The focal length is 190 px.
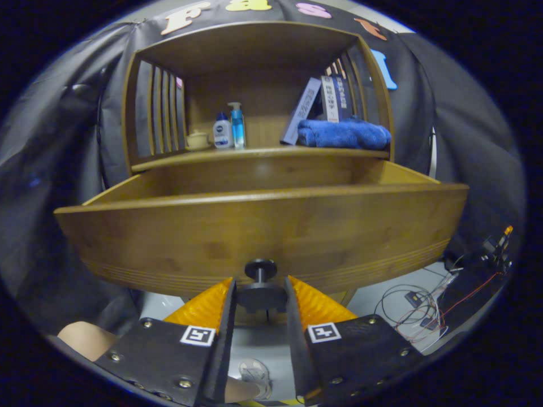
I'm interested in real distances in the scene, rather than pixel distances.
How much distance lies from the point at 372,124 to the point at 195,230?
0.38 meters

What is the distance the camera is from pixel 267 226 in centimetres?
13.4

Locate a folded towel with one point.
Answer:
(343,134)

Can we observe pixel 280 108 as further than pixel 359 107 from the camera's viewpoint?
Yes

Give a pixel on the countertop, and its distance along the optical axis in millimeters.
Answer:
(261, 151), 313 millimeters

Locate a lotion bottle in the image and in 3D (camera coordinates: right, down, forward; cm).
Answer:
(222, 130), at (-15.3, -26.9, 53.7)

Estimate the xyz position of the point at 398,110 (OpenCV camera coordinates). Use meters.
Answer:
(0.579, -0.487, 0.577)

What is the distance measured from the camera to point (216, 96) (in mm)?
562

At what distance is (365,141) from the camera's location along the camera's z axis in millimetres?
299

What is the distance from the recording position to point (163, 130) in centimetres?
43.3

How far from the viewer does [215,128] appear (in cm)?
53.9

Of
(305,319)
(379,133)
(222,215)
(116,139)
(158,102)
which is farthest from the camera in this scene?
(116,139)

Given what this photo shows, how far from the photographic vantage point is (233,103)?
543 mm

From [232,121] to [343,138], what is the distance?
1.292ft

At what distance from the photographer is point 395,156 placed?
66.5 cm

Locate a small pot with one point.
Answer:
[197, 141]

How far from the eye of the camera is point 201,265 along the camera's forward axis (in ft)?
0.46

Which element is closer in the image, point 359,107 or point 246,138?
point 359,107

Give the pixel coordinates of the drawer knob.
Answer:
(261,270)

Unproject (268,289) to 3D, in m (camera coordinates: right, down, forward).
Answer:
(-0.001, 0.063, 0.106)

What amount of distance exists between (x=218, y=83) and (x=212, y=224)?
0.69 metres

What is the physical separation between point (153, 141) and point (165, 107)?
0.16m
